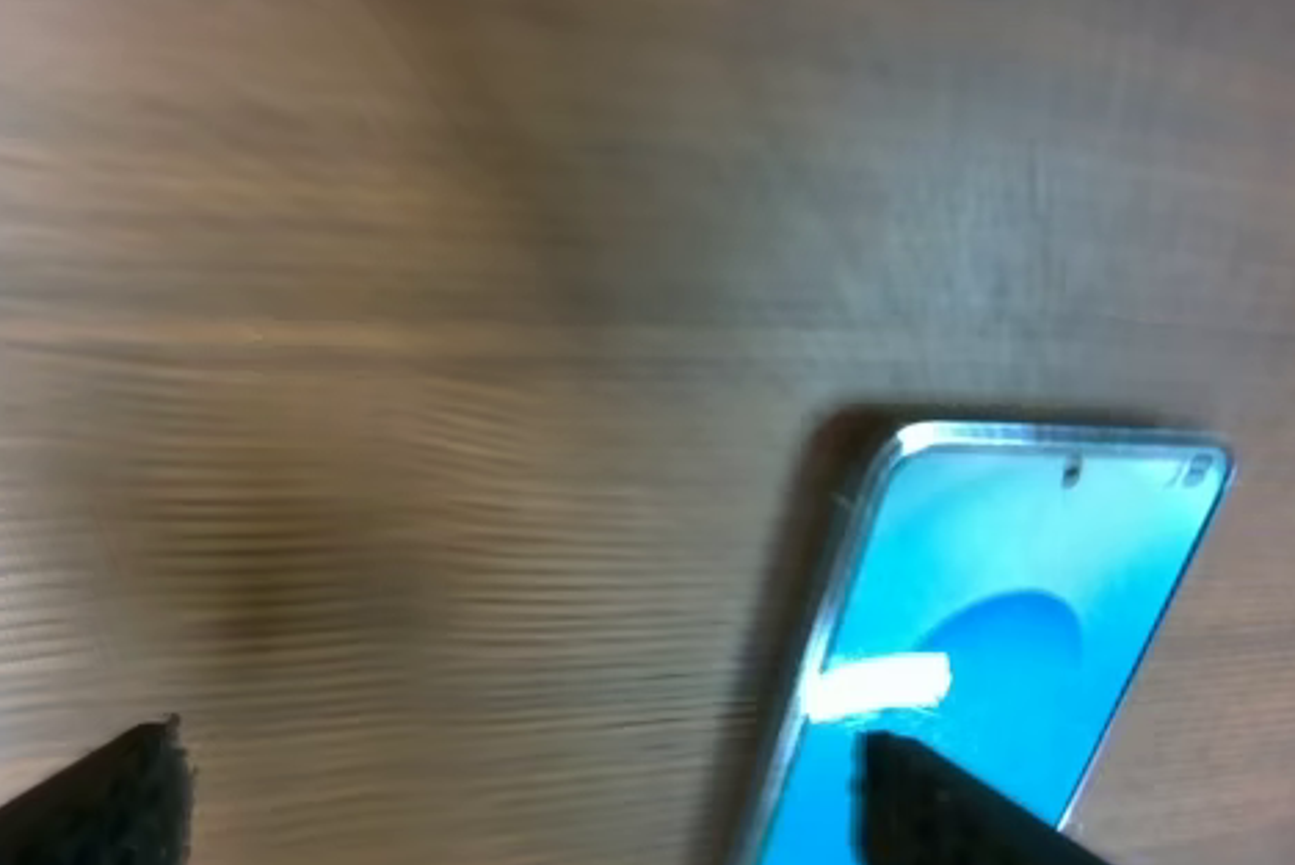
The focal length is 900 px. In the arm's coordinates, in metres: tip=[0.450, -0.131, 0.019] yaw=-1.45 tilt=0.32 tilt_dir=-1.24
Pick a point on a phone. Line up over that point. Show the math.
Phone: pixel (1023, 526)
Where the gripper would land: (467, 637)
Offset right in the image ≈ 0.082 m
Offset up in the image ≈ 0.010 m
Image right, in the arm's axes = (cos(yaw), sin(yaw)) = (cos(-1.45), sin(-1.45)) = (0.121, -0.993)
Image up, in the arm's axes = (-sin(yaw), cos(yaw)) = (0.993, 0.121)
Move = offset right × image right + offset up × image up = 0.082 × (0.121, -0.993) + 0.010 × (0.993, 0.121) = (0.020, -0.080) m
Goal = tip + move = (0.450, -0.131) + (0.020, -0.080) = (0.470, -0.211) m
Length of the move = √(0.020² + (-0.080)²) = 0.082 m
Lined up before the move (within 0.02 m)? 0.082 ≥ 0.02, so no
